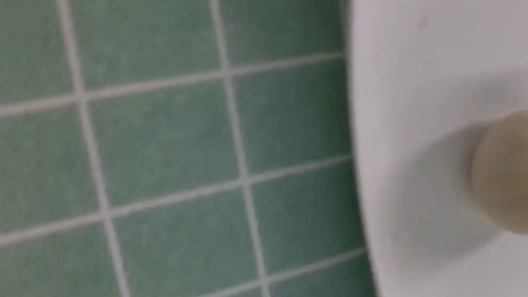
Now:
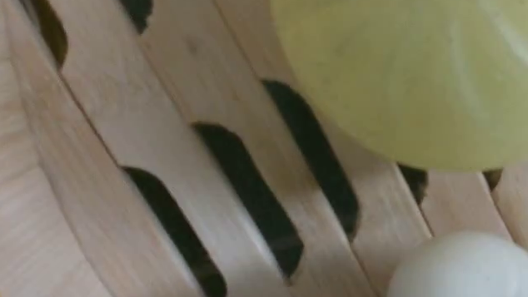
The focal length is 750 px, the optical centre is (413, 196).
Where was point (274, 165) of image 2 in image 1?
out of view
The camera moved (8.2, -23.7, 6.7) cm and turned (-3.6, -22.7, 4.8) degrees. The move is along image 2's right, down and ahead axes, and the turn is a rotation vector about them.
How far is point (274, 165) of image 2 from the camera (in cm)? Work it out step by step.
Same point in image 1: out of view, so can't triangulate
Depth by eye: about 13.2 cm
